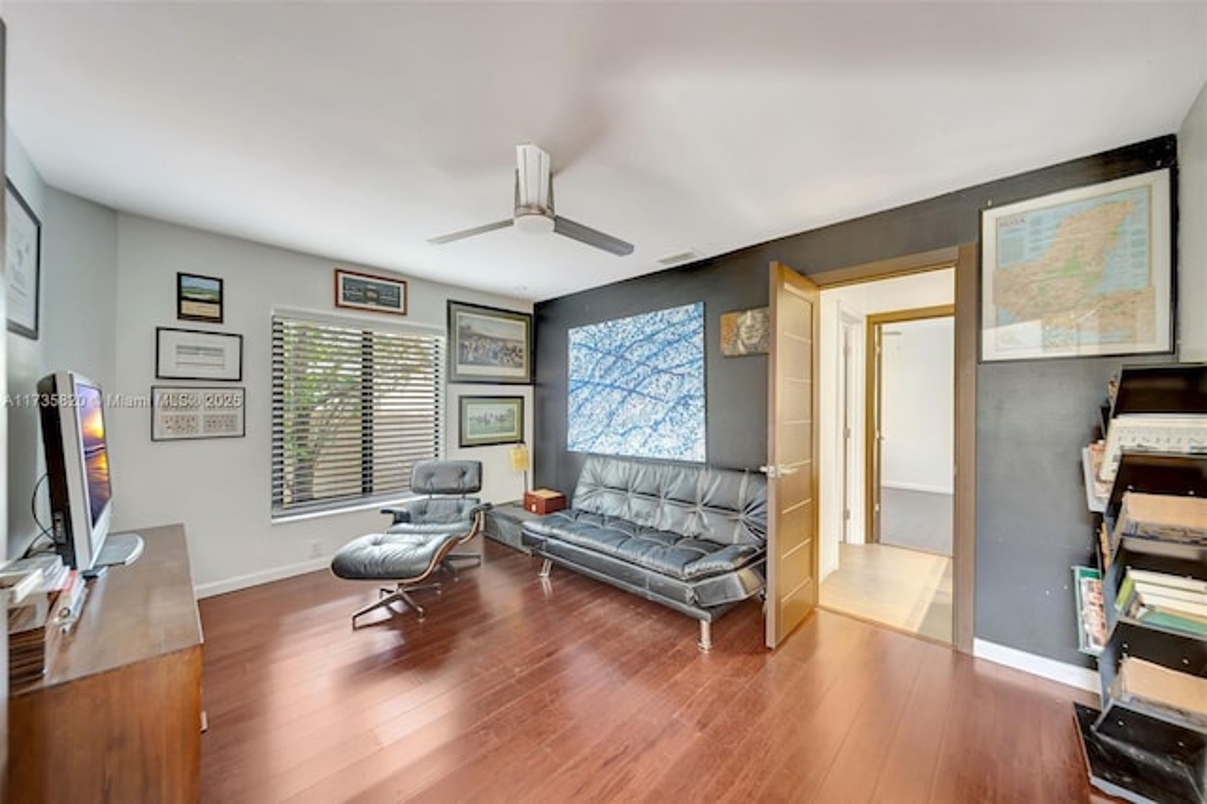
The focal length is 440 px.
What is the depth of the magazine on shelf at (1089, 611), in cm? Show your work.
Edge pixels: (1086, 566), (1093, 656)
True size ≈ 39.7 cm
Size in pixels = √((1093 − 1086)² + (656 − 566)²) = 90 px
Depth = focal length × true size ÷ size in pixels = 440 × 39.7 ÷ 90 = 194.1 cm
